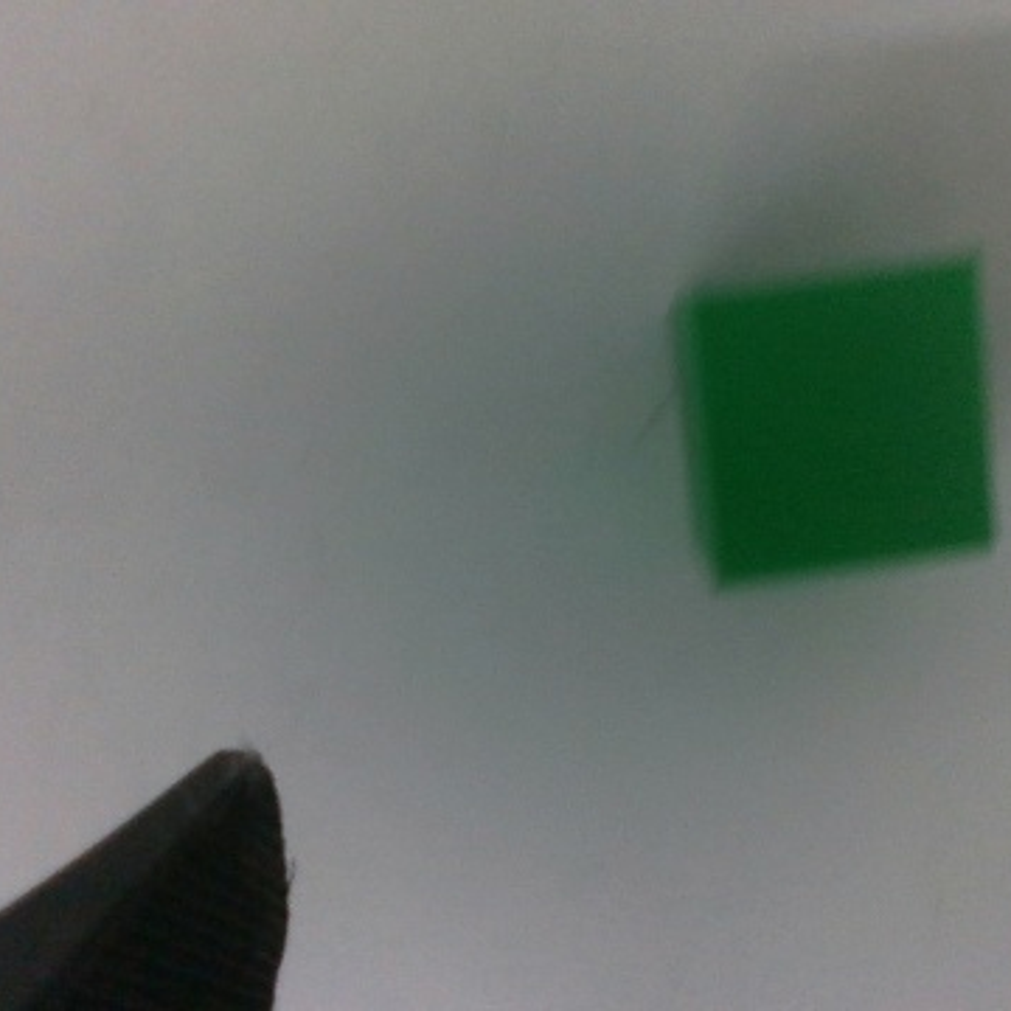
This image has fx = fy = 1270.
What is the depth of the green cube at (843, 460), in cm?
21.3
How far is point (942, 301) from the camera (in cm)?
20.9
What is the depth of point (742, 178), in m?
0.257
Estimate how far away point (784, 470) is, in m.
0.213
